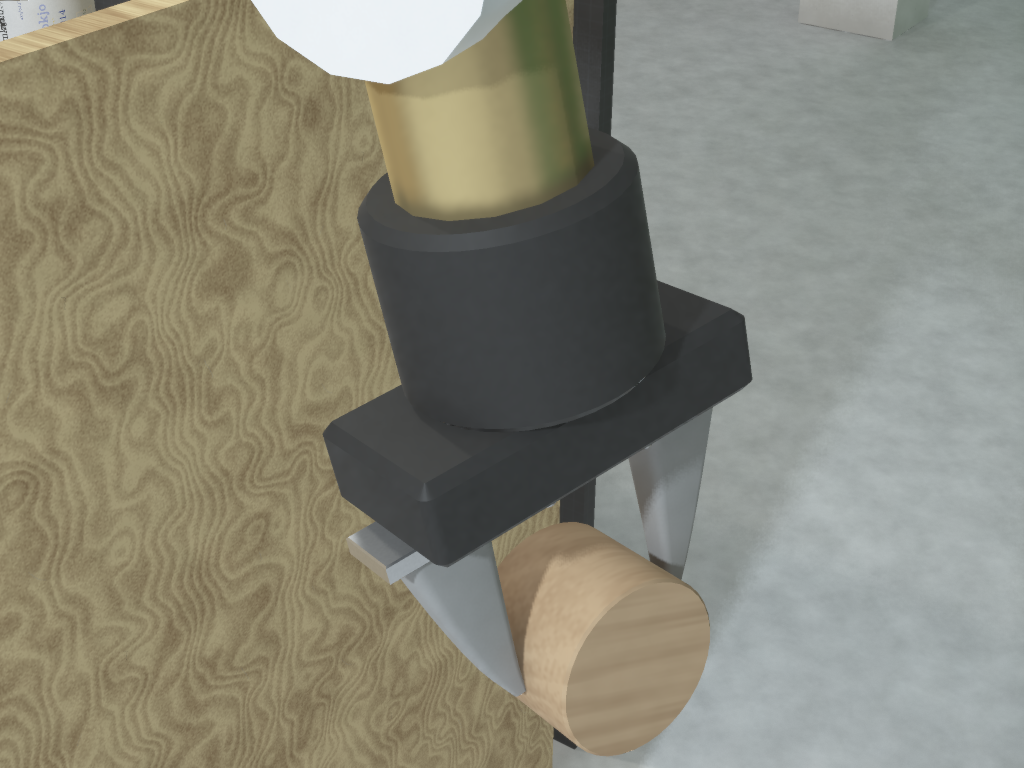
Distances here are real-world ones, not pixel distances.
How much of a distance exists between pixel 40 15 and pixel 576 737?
1.886 ft

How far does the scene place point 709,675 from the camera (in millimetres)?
1627

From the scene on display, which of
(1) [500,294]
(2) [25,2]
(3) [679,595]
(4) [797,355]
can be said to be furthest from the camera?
(4) [797,355]

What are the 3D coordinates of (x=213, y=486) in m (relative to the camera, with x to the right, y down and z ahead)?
(-0.151, 0.052, 0.731)

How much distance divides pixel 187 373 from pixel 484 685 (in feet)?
1.484

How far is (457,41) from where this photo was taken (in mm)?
303

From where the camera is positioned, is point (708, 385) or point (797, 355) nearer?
point (708, 385)

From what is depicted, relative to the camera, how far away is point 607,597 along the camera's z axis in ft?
1.340

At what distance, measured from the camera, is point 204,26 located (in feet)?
2.071

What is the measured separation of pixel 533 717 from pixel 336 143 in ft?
1.899

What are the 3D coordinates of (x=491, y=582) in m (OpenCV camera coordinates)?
(-0.006, 0.054, 0.396)

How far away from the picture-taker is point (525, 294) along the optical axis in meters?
0.340

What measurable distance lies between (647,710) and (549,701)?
3.5cm

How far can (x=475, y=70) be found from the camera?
32.4 cm

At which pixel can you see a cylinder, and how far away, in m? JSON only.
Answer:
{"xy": [602, 637], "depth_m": 0.407}

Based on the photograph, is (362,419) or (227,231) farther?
(227,231)

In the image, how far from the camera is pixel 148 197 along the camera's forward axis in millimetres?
634

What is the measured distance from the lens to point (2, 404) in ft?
1.972
